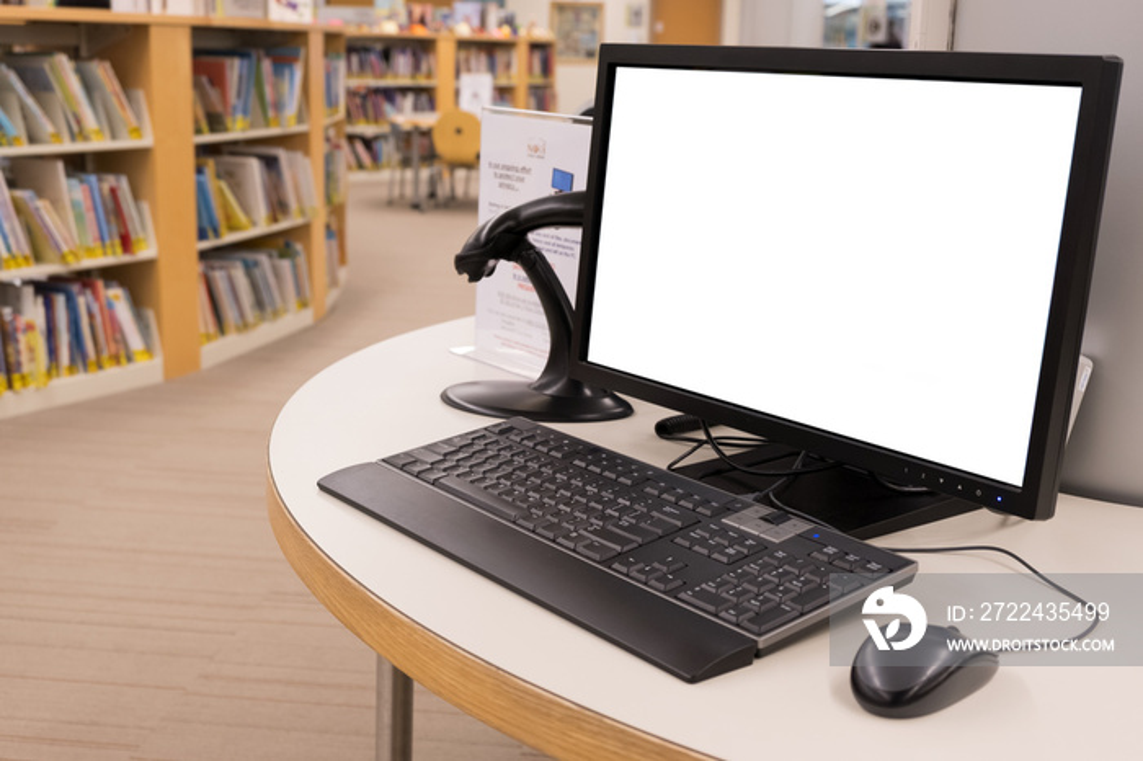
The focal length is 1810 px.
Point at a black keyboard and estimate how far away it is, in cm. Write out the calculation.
Location: (622, 541)
Opposite edges: (324, 477), (907, 580)
Size in the image = sqrt((907 - 324)**2 + (580 - 477)**2) = 592 px
Actual size ~ 42.3 cm
Depth = focal length * actual size / size in the image = 1810 * 42.3 / 592 = 129.3 cm
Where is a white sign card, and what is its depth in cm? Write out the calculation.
Location: (516, 183)
Opposite edges: (510, 369), (536, 115)
Size in the image = sqrt((536 - 510)**2 + (369 - 115)**2) = 255 px
Actual size ~ 26.2 cm
Depth = focal length * actual size / size in the image = 1810 * 26.2 / 255 = 186.0 cm
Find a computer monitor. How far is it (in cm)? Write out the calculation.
Location: (851, 257)
Opposite edges: (591, 178), (1081, 330)
Size in the image = sqrt((1081 - 591)**2 + (330 - 178)**2) = 513 px
Actual size ~ 38.2 cm
Depth = focal length * actual size / size in the image = 1810 * 38.2 / 513 = 134.8 cm
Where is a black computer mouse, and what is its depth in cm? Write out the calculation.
Location: (920, 673)
Opposite edges: (851, 686), (998, 660)
Size in the image = sqrt((998 - 851)**2 + (686 - 660)**2) = 149 px
Actual size ~ 9.2 cm
Depth = focal length * actual size / size in the image = 1810 * 9.2 / 149 = 111.8 cm
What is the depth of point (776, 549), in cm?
126.3
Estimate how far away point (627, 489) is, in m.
1.382
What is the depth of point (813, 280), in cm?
137.6
